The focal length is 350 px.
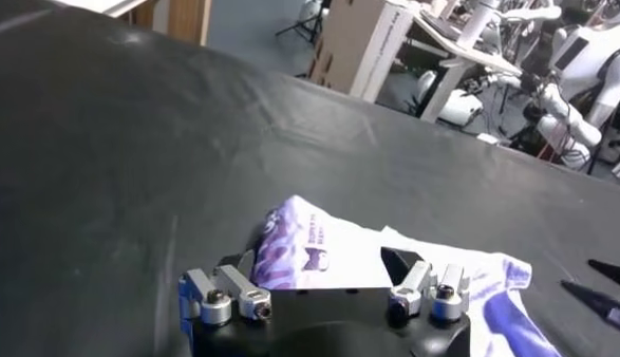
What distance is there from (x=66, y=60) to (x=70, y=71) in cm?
2.8

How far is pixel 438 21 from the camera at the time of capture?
161.1 cm

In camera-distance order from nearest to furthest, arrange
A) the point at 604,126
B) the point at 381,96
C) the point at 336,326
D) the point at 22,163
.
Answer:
the point at 336,326
the point at 22,163
the point at 604,126
the point at 381,96

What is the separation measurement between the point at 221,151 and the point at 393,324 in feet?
1.00

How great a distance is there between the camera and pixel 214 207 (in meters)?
0.34

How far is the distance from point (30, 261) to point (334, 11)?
1.68 m

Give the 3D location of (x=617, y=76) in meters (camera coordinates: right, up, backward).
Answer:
(1.420, 0.470, -1.603)

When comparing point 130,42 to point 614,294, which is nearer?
point 614,294

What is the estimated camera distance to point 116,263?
0.853ft

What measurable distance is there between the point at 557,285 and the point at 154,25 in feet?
3.91

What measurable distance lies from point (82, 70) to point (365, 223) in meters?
0.40

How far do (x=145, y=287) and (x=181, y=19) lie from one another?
1.03 metres

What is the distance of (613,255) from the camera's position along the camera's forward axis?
0.53 meters

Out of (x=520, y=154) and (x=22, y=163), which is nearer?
(x=22, y=163)

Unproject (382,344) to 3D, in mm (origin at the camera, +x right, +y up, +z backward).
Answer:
(28, -64, -135)

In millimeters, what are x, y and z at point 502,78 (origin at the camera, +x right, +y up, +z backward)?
(1160, 602, -2089)

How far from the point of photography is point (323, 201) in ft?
1.31

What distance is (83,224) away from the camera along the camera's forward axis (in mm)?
275

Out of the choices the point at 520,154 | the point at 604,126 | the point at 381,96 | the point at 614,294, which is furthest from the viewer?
the point at 381,96

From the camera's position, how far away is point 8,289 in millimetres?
222

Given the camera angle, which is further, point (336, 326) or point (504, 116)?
point (504, 116)

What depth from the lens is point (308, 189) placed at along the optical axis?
0.41 metres

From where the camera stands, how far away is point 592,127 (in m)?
1.65
